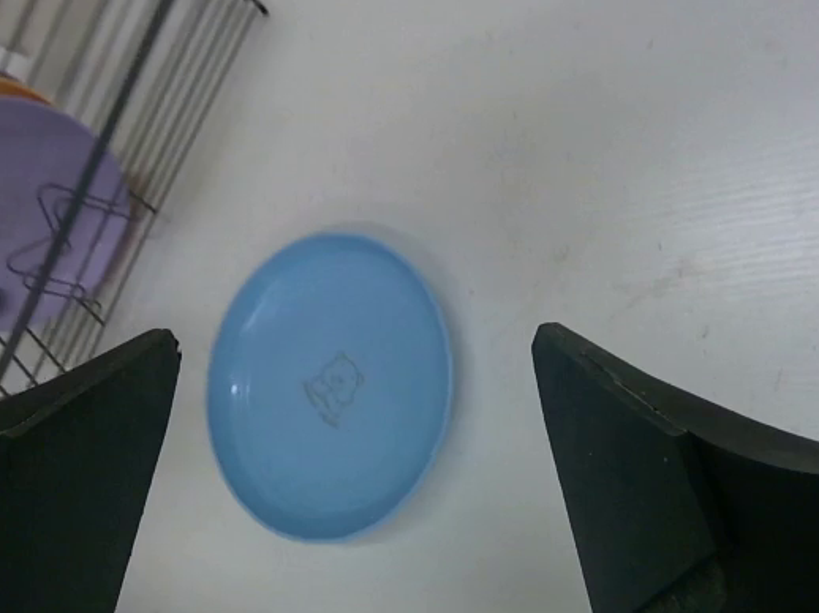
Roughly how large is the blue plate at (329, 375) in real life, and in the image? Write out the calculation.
Real size ≈ 19.7 cm
Edges: (329, 234), (329, 539)
Size in the image = 539 − 234 = 305 px
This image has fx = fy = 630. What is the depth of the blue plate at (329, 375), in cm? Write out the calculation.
Distance from the camera = focal length × real size ÷ size in the image = 630 × 19.7 ÷ 305 = 40.7 cm
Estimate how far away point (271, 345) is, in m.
0.449
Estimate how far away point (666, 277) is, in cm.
33.8
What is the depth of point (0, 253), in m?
0.480
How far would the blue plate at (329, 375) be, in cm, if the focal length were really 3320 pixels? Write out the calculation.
Distance from the camera = focal length × real size ÷ size in the image = 3320 × 19.7 ÷ 305 = 214.4 cm
